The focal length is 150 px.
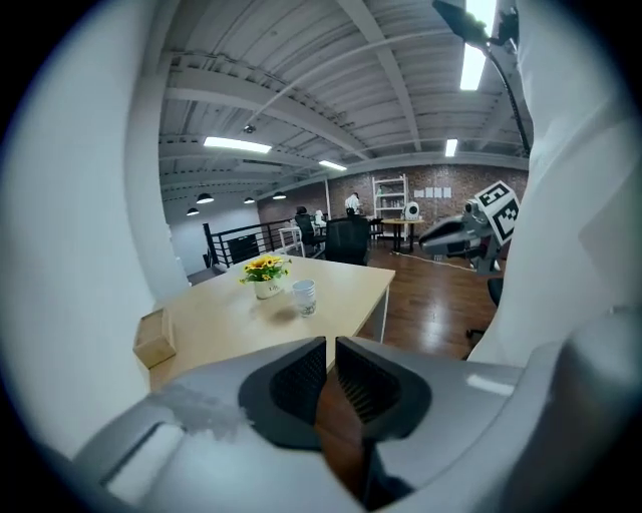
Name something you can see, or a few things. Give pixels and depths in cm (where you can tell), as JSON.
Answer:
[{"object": "cups", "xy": [304, 297], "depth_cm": 44.8}, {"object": "sunflowers", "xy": [264, 273], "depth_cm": 58.2}, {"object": "box", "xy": [153, 337]}]

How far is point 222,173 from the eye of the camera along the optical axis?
378.0 cm

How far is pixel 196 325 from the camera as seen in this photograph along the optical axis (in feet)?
1.457

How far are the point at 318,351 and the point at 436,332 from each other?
1543 mm

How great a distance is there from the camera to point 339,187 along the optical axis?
15.918 ft

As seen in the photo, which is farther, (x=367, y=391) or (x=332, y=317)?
(x=332, y=317)

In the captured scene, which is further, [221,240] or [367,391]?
[221,240]

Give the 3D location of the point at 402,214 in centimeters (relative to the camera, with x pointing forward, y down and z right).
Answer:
(306.7, -100.0, 172.7)

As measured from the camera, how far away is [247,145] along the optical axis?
1924mm

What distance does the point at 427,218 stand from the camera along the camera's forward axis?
3733 millimetres

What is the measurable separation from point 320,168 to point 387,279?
5247 millimetres

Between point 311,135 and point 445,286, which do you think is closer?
point 445,286

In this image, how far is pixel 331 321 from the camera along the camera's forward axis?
455 millimetres

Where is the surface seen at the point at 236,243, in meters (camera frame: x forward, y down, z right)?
(4.632, -0.535, -2.948)

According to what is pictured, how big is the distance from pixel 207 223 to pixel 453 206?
6.621m

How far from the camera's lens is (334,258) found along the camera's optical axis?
5.502 ft

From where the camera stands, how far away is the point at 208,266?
4.656 m

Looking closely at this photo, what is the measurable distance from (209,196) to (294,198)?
317.9 cm
